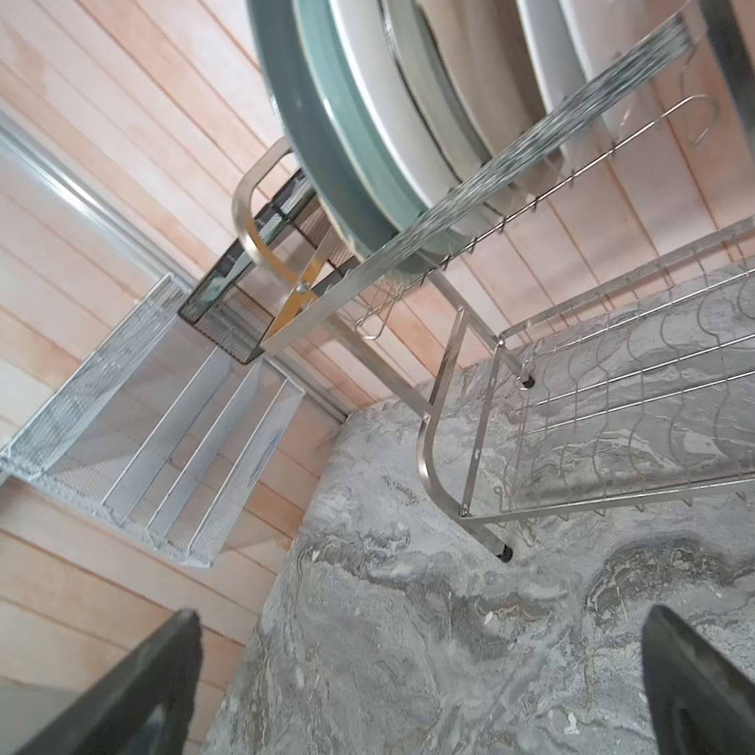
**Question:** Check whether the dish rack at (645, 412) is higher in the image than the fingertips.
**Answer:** yes

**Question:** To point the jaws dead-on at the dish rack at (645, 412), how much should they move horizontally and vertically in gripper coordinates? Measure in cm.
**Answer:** 22.8 centimeters to the right, then 15.4 centimeters down

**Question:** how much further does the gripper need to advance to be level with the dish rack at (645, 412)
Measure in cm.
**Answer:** 34.8 centimeters

